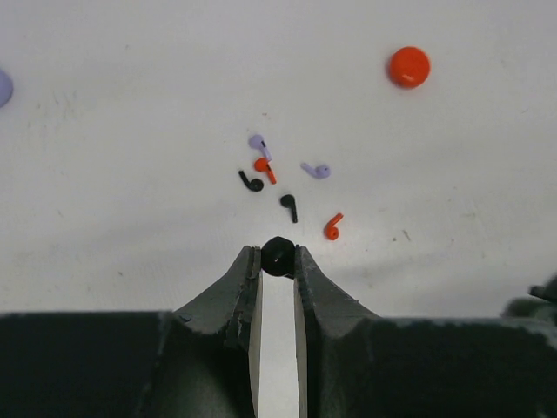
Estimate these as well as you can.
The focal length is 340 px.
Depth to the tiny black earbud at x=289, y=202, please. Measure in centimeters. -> 37.8 cm.
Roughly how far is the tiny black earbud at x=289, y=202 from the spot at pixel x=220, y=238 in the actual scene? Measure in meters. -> 0.085 m.
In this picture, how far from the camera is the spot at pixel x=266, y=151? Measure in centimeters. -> 38.4 cm.
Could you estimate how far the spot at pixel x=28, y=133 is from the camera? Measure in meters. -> 0.364 m.
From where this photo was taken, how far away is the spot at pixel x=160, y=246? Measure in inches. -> 14.4 in.
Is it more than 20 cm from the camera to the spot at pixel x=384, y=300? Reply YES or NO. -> YES.
